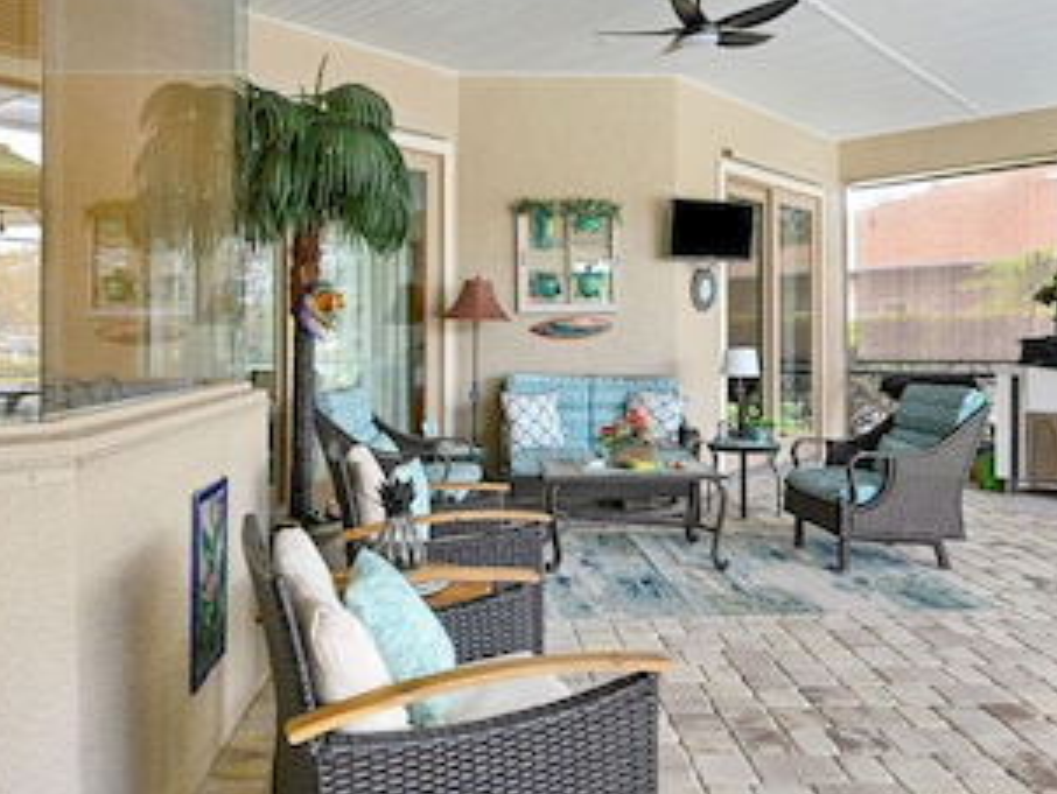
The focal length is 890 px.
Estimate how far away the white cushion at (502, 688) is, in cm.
179.1
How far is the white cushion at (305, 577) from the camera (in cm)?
175.9
